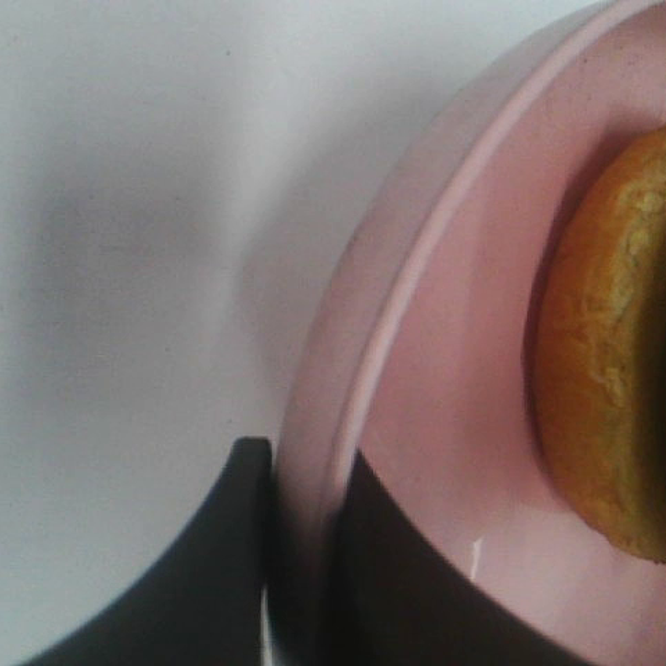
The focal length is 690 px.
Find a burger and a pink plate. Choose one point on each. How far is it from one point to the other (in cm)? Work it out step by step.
Burger: pixel (633, 347), depth ≈ 13.7 cm
Pink plate: pixel (426, 361), depth ≈ 13.2 cm
Difference across the image ≈ 4.1 cm
Depth difference = 13.7 - 13.2 = 0.5 cm
Distance = √(difference across the image² + depth difference²) = √(4.1² + 0.5²) = 4.1 cm
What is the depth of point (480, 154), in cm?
9.1
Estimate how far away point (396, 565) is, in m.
0.078
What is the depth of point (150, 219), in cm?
16.7
